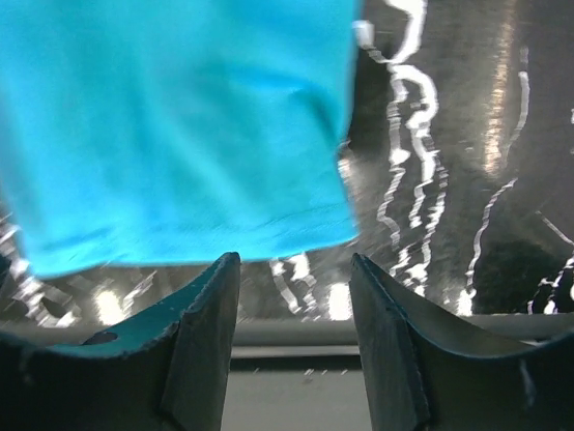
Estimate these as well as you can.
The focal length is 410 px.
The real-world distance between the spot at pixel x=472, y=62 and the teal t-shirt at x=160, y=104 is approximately 13.4 centimeters.
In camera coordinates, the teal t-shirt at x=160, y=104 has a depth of 16.9 centimeters.
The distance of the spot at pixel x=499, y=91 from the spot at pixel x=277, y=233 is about 11.7 centimeters.
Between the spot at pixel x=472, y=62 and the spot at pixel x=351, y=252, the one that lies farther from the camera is the spot at pixel x=351, y=252.
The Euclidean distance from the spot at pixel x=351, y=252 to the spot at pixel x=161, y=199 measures 10.2 centimeters.
